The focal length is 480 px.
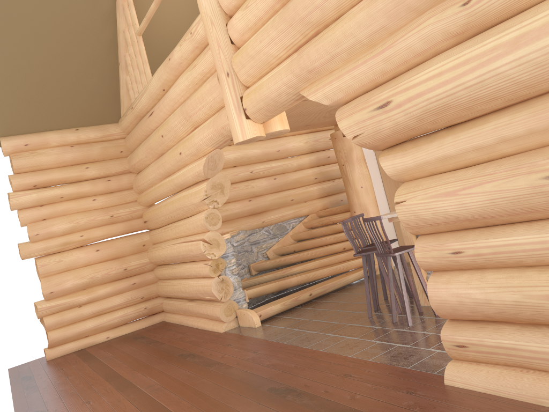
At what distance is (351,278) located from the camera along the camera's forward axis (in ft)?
28.7

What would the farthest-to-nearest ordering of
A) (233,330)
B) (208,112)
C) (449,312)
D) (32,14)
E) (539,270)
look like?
1. (32,14)
2. (233,330)
3. (208,112)
4. (449,312)
5. (539,270)

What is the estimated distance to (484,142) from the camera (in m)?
3.24

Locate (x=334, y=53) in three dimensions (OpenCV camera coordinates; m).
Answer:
(0.53, -1.35, 4.21)

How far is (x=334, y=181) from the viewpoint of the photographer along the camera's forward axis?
423 inches

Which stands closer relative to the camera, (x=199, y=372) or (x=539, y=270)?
(x=539, y=270)

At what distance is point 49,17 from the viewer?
8580 mm

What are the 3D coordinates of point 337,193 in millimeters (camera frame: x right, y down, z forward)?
(1431, -274, 10800)

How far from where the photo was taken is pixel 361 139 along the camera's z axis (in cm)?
408

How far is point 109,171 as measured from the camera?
10.0 meters

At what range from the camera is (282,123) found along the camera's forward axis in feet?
19.7

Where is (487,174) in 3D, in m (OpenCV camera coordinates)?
(1.43, -0.21, 3.20)

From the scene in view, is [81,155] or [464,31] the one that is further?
[81,155]

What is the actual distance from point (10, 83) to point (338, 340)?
7.52 meters

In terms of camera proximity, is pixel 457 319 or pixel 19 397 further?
pixel 19 397

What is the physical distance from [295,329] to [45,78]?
6700 mm

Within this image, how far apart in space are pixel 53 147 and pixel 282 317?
230 inches

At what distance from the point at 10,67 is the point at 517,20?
28.4 ft

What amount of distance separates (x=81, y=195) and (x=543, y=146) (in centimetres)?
876

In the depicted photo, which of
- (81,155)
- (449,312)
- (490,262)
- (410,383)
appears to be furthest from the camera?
(81,155)

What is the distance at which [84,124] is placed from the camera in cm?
997

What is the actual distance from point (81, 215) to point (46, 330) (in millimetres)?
2305

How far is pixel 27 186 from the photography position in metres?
9.23
